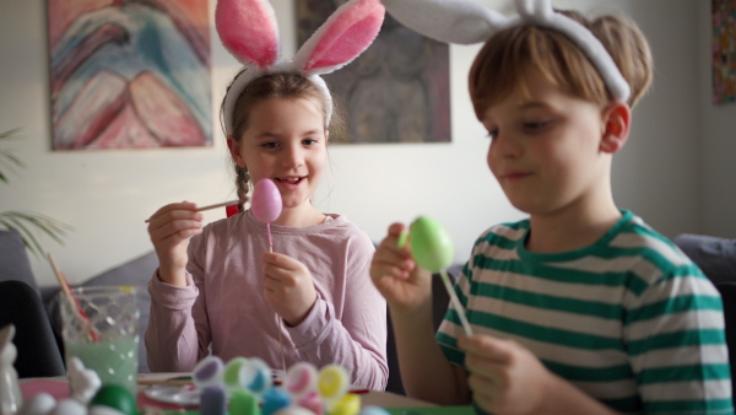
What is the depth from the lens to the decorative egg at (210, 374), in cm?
87.1
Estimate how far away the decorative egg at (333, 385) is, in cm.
79.9
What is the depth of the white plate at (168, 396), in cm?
104.4
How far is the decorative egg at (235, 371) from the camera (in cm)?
84.8
